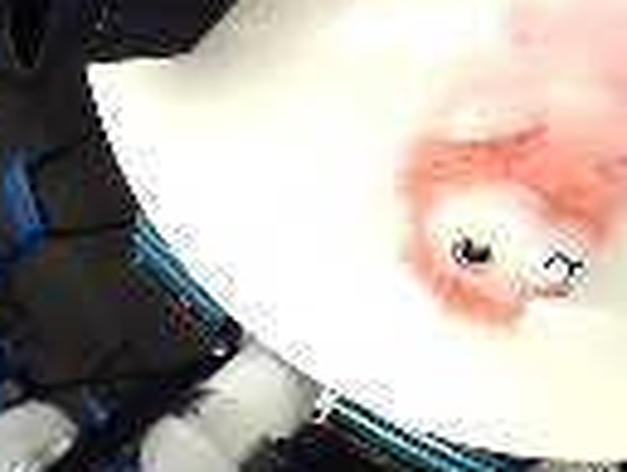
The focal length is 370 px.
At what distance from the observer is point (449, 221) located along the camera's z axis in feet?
0.492

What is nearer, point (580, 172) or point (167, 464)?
point (580, 172)

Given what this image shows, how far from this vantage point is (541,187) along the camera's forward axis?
12.7cm

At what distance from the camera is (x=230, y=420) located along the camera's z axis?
0.301m

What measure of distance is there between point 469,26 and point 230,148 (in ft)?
0.685

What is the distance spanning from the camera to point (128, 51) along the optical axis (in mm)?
240

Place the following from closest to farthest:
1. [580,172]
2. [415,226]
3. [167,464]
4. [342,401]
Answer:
[580,172], [415,226], [167,464], [342,401]

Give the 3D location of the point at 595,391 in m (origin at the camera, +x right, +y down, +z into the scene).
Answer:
(0.195, 0.123, 0.209)

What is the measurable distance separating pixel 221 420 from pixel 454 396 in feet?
0.628

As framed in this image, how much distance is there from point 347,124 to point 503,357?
201 millimetres

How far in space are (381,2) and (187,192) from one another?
24.5cm

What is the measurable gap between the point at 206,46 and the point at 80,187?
2.282 m

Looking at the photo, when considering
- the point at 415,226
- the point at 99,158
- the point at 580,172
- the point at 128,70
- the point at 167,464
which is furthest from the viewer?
the point at 99,158

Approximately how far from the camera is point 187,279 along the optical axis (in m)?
0.509

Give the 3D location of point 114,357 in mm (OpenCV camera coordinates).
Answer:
(-1316, 816, 2287)

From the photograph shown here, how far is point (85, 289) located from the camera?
8.253ft

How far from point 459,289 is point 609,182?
0.085 m

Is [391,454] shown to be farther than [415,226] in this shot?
Yes

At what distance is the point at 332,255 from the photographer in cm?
28.4

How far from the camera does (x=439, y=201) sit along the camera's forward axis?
0.151 m

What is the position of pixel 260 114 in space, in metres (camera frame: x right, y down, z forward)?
(-0.044, -0.093, 0.276)

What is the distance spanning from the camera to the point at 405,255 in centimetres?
17.7

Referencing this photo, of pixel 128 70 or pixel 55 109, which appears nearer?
pixel 128 70
